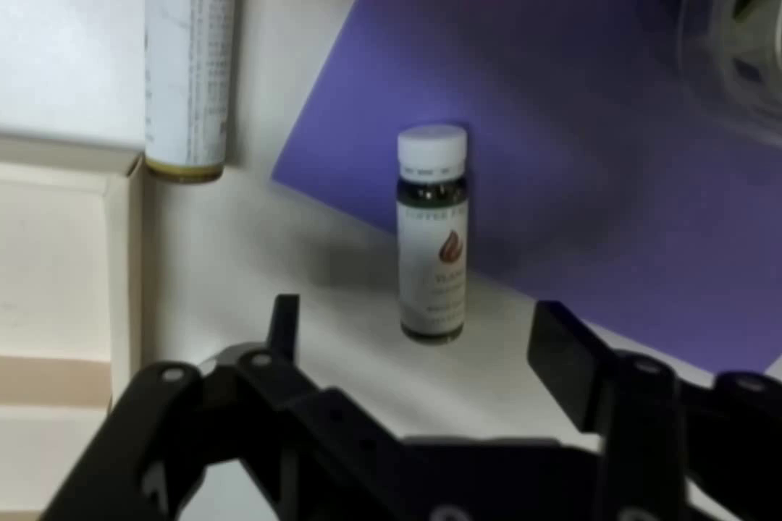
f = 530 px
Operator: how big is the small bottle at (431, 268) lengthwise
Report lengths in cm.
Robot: 7.9 centimeters.
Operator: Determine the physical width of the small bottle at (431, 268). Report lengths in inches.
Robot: 1.0 inches.
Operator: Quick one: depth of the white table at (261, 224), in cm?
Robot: 19.5 centimeters.
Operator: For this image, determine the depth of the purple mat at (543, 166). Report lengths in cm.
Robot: 19.4 centimeters.
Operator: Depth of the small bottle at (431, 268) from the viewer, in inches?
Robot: 7.6 inches.
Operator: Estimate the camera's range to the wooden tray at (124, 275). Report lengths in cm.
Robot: 17.7 centimeters.
